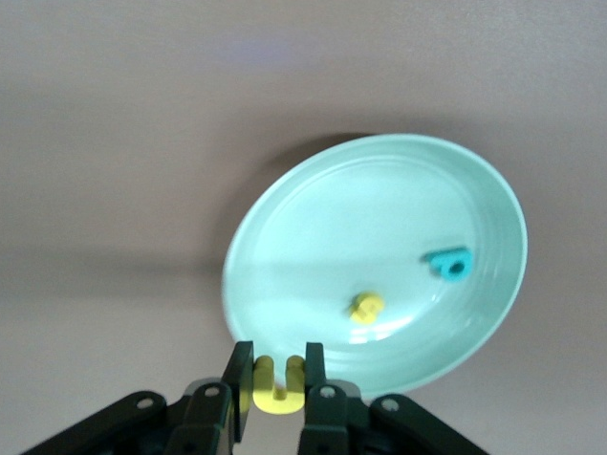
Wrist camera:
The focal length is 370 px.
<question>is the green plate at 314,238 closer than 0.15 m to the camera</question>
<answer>no</answer>
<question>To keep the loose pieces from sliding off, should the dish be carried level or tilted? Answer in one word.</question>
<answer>Level</answer>
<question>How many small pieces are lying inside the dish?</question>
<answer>There are two small pieces lying inside the dish.</answer>
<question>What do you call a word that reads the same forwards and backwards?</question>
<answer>A palindrome</answer>
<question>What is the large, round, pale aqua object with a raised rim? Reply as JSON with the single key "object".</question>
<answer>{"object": "plate"}</answer>
